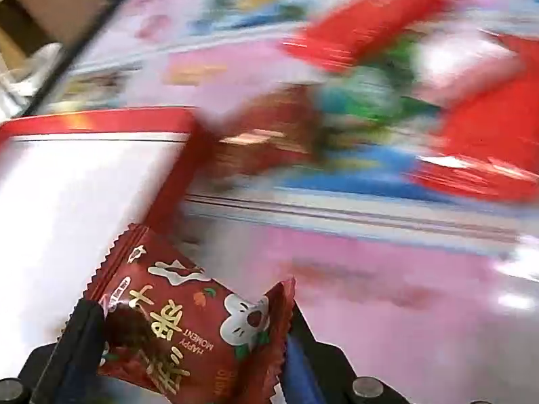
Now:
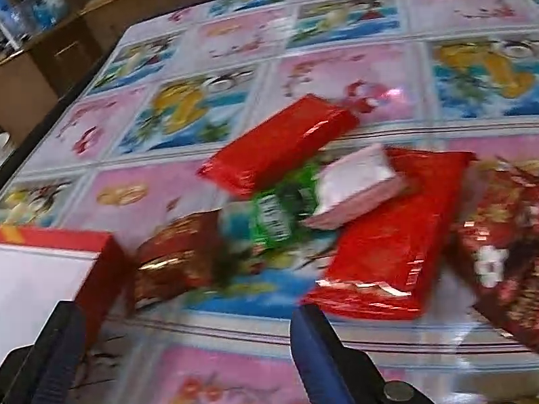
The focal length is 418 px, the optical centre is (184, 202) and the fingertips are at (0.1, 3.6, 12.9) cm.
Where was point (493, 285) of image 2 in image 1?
out of view
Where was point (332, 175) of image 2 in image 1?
[437, 50]
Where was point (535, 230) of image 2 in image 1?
out of view
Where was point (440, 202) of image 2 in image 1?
out of view
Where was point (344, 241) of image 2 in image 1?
[452, 118]
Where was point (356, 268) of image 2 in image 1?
[468, 146]
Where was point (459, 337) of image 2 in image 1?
out of view
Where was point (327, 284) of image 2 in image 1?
[438, 161]
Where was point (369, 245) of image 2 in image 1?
[478, 123]
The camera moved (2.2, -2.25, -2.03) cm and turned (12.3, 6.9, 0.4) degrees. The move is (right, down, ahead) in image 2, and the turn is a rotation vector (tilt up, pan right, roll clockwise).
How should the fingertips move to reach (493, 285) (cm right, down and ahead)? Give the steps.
In image 1: out of view, so can't triangulate
Depth by eye ~ 14.0 cm
Right of the camera ~ 13.2 cm
Down from the camera ~ 3.5 cm
From the fingertips = (right, down, depth) - fingertips = (13.2, 3.5, 14.0) - (0.1, 3.6, 12.9) = (13.1, -0.1, 1.1) cm
Would closing now pinch that exact spot? no
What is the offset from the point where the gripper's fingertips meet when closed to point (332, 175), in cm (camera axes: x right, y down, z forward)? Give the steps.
In image 1: (437, 50)
Lens distortion: too large to triangulate
Depth by eye ~ 21.5 cm
Right of the camera ~ 8.0 cm
Down from the camera ~ -1.5 cm
From the fingertips = (right, down, depth) - fingertips = (8.0, -1.5, 21.5) - (0.1, 3.6, 12.9) = (7.9, -5.1, 8.6) cm
Would closing now pinch that exact spot? no
